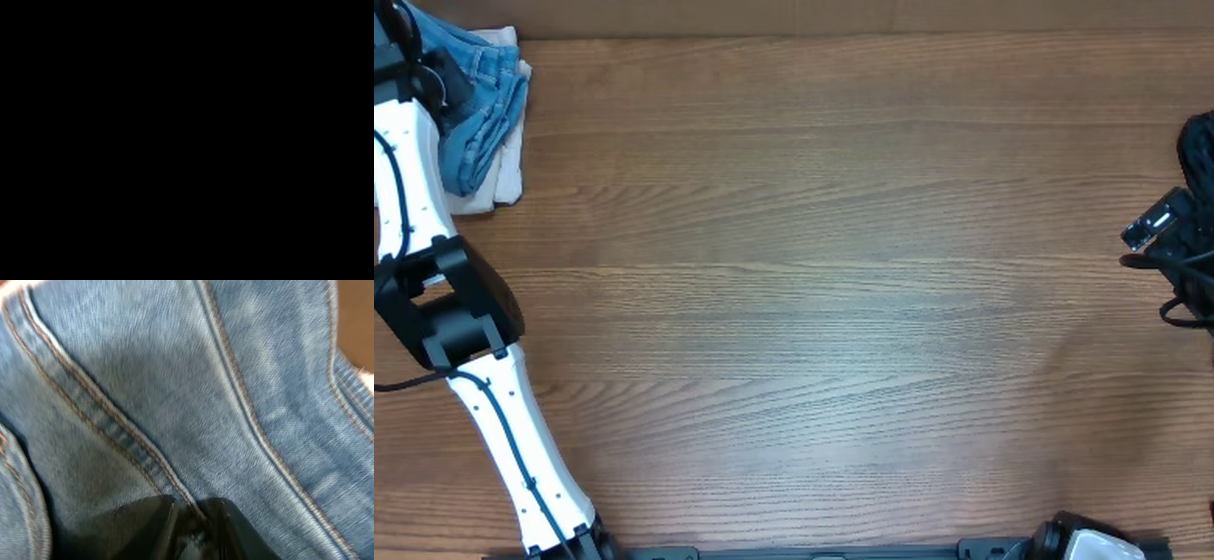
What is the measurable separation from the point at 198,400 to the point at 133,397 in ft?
0.08

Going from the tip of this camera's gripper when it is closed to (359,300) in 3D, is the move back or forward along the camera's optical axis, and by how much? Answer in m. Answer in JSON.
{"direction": "forward", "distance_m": 0.048}

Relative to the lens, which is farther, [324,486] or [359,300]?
[359,300]

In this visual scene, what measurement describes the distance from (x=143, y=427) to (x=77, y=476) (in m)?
0.03

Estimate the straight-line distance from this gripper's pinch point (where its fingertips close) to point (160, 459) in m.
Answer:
0.02

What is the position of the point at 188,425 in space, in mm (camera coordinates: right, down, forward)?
(1, 2, 94)

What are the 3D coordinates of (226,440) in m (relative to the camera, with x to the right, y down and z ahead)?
(0.014, 0.008, 0.092)

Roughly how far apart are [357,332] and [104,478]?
177mm

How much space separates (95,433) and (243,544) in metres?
0.07

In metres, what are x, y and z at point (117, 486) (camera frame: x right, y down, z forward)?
(-0.026, 0.025, 0.095)

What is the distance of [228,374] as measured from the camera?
0.09 metres

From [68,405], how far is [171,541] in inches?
2.44

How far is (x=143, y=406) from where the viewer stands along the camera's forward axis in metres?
0.10

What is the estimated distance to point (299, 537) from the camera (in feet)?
0.28

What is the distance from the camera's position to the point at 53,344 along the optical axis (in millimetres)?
97

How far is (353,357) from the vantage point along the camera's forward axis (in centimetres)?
18.0

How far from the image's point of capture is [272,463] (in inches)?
3.51

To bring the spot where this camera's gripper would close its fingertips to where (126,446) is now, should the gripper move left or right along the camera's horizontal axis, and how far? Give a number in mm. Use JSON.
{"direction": "left", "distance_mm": 27}

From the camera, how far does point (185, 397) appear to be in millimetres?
94

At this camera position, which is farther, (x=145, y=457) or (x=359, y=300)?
(x=359, y=300)

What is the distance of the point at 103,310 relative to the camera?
96 millimetres

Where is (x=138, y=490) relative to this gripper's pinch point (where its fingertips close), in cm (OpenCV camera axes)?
(-2.2, -0.8, 0.0)

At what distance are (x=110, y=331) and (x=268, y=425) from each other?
6.8 cm

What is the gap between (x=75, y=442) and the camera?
0.10 m

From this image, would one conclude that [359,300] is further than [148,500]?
Yes
